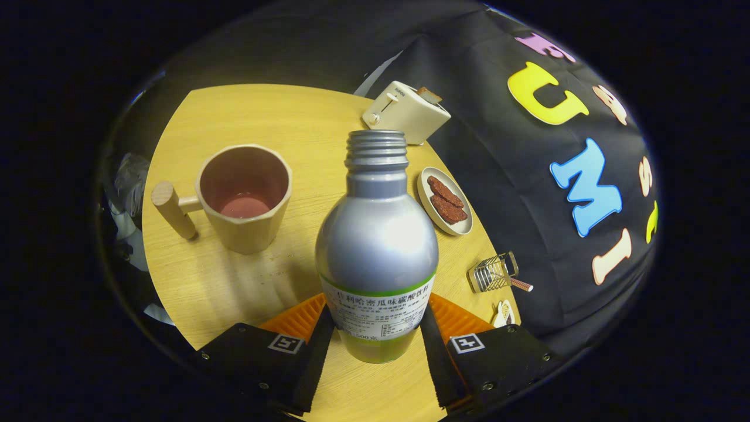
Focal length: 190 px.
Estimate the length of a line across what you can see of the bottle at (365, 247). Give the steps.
Physical size: about 5.8 cm
Edge pixels: (316, 264), (433, 226)
Size in pixels = sqrt((433 - 316)^2 + (264 - 226)^2) = 123 px
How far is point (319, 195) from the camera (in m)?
0.31
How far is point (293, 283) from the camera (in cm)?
22.1
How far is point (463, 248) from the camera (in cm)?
43.6
